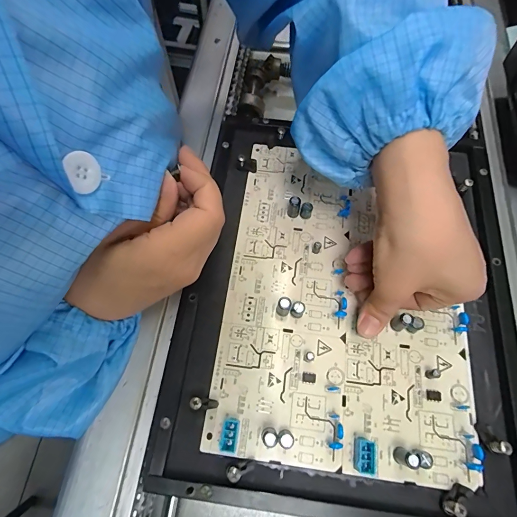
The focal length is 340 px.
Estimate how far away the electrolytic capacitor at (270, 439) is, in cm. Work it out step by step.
Endpoints: (269, 427), (269, 448)
True span ~ 1.4 cm
Span in pixels = 448 - 427 = 21 px
Depth = focal length * true span / span in pixels = 340 * 1.4 / 21 = 22.7 cm
